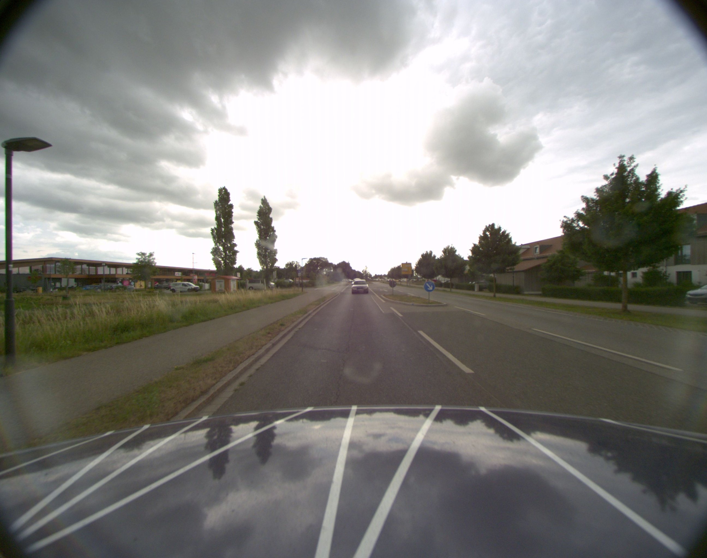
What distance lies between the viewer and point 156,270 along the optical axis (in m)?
42.6

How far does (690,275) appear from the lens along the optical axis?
26.0 meters

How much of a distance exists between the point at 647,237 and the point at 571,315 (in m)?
4.70

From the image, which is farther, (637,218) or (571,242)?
(571,242)

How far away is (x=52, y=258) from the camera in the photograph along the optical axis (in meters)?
58.2

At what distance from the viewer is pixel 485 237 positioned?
2338cm

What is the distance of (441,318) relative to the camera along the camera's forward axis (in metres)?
9.62

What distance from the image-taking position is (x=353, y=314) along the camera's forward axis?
37.5ft

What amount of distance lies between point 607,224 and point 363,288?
59.5 feet

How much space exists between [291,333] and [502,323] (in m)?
7.11

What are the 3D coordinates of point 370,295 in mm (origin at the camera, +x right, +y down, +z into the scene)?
(1392, 1265, 23013)

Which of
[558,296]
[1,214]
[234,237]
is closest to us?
[1,214]

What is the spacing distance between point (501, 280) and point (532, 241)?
1274 inches

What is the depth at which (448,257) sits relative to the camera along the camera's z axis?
34983 millimetres

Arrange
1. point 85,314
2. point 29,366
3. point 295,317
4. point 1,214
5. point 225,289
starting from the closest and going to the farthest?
point 1,214 < point 29,366 < point 295,317 < point 85,314 < point 225,289

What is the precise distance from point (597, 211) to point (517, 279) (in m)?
21.0

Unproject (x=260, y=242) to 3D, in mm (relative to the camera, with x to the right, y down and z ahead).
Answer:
(-15112, -6331, 39572)

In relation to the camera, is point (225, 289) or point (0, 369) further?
point (225, 289)

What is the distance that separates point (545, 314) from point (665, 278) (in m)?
29.7

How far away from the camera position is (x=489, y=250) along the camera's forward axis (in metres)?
24.0

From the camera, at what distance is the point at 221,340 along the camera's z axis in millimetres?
6983

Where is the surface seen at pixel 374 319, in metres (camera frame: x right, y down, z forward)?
(0.78, 1.49, 9.82)

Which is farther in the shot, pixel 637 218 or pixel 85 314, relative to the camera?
pixel 85 314
